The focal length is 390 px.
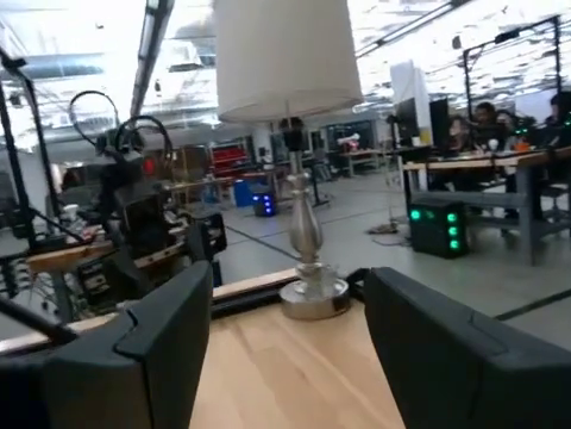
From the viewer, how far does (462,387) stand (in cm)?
6.7

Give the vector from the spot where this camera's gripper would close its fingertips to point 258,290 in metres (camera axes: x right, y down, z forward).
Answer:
(-0.059, 0.140, 0.702)

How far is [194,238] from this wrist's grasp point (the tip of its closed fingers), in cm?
35.7

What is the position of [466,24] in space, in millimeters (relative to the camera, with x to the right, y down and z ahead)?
(2228, -2342, 4909)

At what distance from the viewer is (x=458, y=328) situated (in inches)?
2.75

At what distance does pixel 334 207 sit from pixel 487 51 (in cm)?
319.3

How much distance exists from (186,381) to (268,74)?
56.7cm

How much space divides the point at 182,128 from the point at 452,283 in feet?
13.335

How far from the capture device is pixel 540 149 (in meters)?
3.189

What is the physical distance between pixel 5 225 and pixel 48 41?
312.9 cm

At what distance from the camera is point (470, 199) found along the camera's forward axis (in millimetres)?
3445

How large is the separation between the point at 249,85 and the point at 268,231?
501.3 centimetres

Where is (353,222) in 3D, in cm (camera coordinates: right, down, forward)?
(92.5, 10.4, 540.0)

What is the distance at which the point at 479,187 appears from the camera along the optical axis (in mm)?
3569

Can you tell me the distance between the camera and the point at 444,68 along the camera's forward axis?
488.1 centimetres

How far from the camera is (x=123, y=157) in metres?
0.474

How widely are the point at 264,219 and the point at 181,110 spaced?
2.217 m

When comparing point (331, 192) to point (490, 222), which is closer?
point (490, 222)

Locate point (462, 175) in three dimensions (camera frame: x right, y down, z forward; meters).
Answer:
(1.601, -0.354, 3.647)

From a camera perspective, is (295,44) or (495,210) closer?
(295,44)

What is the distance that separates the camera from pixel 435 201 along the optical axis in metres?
3.651

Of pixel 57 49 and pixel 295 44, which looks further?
pixel 57 49

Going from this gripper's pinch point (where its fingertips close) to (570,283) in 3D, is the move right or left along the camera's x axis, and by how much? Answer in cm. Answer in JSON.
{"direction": "right", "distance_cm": 188.5}

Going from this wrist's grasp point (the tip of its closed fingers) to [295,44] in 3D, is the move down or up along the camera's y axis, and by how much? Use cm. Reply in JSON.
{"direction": "up", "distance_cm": 27.5}

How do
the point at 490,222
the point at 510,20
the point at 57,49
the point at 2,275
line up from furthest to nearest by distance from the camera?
1. the point at 510,20
2. the point at 57,49
3. the point at 490,222
4. the point at 2,275

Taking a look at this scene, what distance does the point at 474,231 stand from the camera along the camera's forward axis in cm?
393.0

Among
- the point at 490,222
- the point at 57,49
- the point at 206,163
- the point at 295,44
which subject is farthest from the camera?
the point at 206,163
